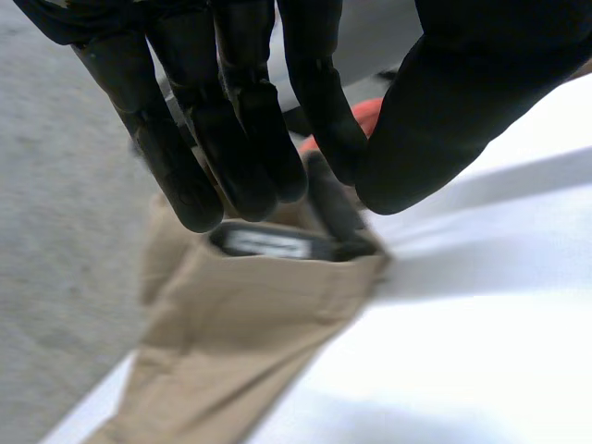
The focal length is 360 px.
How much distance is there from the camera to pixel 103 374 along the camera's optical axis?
2.076 feet

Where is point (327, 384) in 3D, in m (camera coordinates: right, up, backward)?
(0.026, -0.133, -0.302)

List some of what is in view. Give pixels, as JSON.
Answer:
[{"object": "trousers", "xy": [251, 324]}, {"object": "label", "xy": [264, 242]}]

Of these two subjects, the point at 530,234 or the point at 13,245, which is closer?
the point at 530,234

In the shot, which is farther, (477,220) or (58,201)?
(58,201)

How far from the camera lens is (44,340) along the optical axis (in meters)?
0.587

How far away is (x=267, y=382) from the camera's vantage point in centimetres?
34.3

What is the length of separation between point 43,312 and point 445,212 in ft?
2.081

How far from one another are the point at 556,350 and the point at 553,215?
0.480 feet

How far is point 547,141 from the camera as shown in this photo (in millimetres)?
422

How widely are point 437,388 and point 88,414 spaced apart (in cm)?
53.5

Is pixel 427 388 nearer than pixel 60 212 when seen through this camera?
Yes

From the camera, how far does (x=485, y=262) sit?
31.9 cm

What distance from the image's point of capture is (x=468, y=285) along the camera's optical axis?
1.009 feet

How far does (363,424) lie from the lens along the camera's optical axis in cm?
25.2

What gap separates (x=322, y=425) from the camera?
27.1cm

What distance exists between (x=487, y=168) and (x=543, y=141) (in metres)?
0.067

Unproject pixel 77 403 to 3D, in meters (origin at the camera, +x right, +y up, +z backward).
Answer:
(-0.367, -0.299, -0.601)
